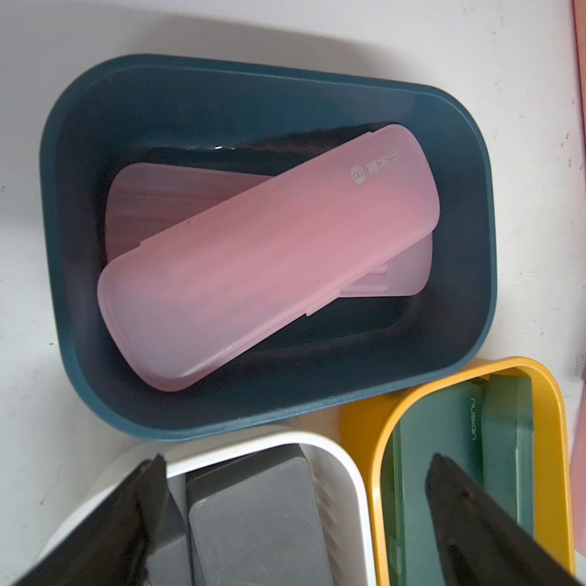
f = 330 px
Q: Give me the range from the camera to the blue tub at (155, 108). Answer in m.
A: The depth is 0.172 meters.
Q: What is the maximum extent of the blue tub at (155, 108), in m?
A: Roughly 0.244 meters at its longest.
